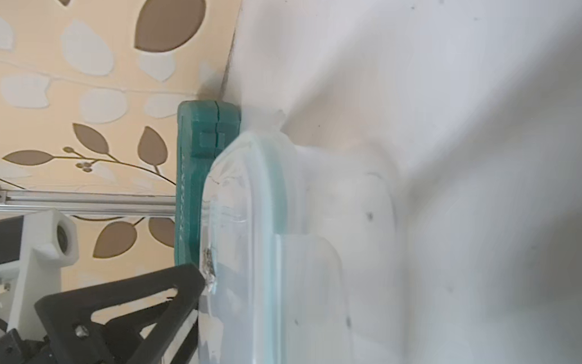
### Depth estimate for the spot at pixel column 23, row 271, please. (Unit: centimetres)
It's 21.0 cm away.

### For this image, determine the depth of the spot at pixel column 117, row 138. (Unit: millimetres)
Roughly 656 mm.

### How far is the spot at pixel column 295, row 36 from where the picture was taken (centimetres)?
28.0 cm or so.

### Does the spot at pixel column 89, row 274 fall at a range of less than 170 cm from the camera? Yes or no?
yes

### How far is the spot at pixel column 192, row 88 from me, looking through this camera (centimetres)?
About 59.4 cm from the camera.

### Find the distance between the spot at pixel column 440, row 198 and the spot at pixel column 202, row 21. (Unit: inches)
Estimated: 17.7 in.

